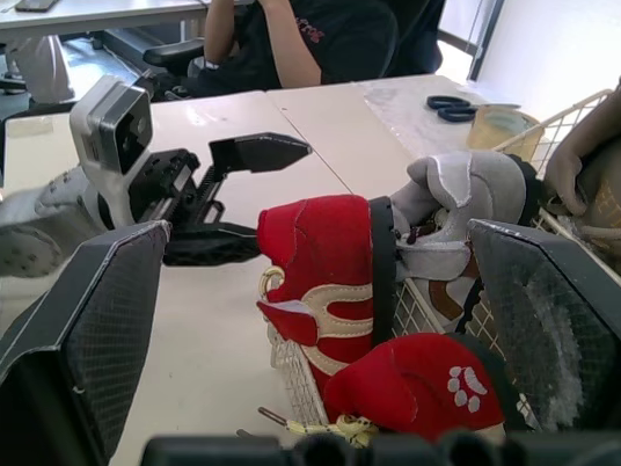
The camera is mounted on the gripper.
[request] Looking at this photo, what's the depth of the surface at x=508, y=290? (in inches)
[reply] 3.5 in
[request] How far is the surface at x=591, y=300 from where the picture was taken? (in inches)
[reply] 2.6 in
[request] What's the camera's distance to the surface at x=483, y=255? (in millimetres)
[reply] 103 mm
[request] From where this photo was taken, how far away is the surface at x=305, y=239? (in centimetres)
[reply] 22.0 cm
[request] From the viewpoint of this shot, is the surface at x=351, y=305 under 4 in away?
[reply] No
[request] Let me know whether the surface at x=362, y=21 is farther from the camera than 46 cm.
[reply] Yes
